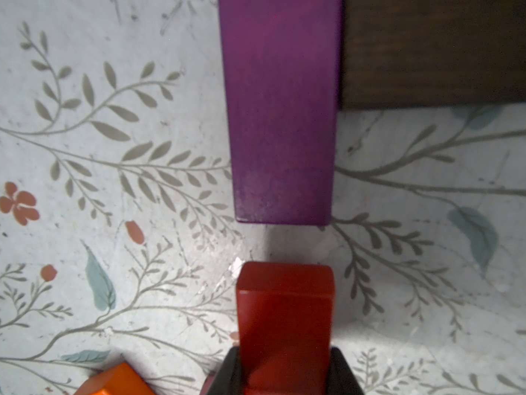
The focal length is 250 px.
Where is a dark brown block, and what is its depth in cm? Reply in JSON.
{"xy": [483, 49], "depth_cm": 5.5}
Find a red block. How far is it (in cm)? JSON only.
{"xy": [286, 320], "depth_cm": 7.4}
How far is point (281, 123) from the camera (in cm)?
6.5
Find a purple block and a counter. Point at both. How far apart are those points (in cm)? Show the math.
Purple block: at (282, 115), depth ≈ 6.4 cm
Counter: at (58, 269), depth ≈ 10.7 cm
Difference across the image ≈ 10.7 cm
Depth difference = 10.7 - 6.4 = 4.3 cm
Distance = √(difference across the image² + depth difference²) = √(10.7² + 4.3²) = 11.5 cm
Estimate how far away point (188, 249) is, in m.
0.097
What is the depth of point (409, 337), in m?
0.100
